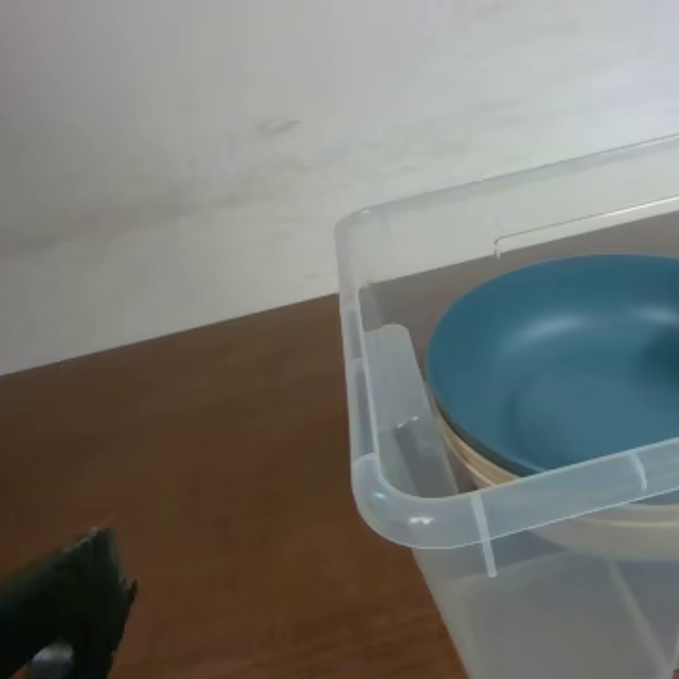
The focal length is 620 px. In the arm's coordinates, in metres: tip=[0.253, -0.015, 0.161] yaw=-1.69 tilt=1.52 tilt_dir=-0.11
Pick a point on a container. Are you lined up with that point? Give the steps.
Container: pixel (555, 610)
Spot straight below the gripper: below the picture
Offset right in the picture ≈ 0.024 m
Offset up in the picture ≈ 0.074 m
Picture right, in the arm's axes = (cos(yaw), sin(yaw)) = (cos(-1.69), sin(-1.69)) = (-0.119, -0.993)
Picture up, in the arm's axes = (-sin(yaw), cos(yaw)) = (0.993, -0.119)
Move = offset right * picture right + offset up * picture up = 0.024 * (-0.119, -0.993) + 0.074 * (0.993, -0.119) = (0.071, -0.033) m
New position = tip + move = (0.253, -0.015) + (0.071, -0.033) = (0.324, -0.048) m
Distance to move = sqrt(0.071^2 + (-0.033)^2) = 0.078 m
Lined up (within 0.02 m)? 0.078 >= 0.02, so no
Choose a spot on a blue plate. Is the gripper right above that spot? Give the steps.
Blue plate: pixel (604, 355)
Spot straight below the gripper: below the picture
Offset right in the picture ≈ 0.086 m
Offset up in the picture ≈ 0.258 m
Picture right, in the arm's axes = (cos(yaw), sin(yaw)) = (cos(-1.69), sin(-1.69)) = (-0.119, -0.993)
Picture up, in the arm's axes = (-sin(yaw), cos(yaw)) = (0.993, -0.119)
Move = offset right * picture right + offset up * picture up = 0.086 * (-0.119, -0.993) + 0.258 * (0.993, -0.119) = (0.246, -0.116) m
New position = tip + move = (0.253, -0.015) + (0.246, -0.116) = (0.499, -0.131) m
Distance to move = sqrt(0.246^2 + (-0.116)^2) = 0.272 m
Lined up (within 0.02 m)? 0.272 >= 0.02, so no
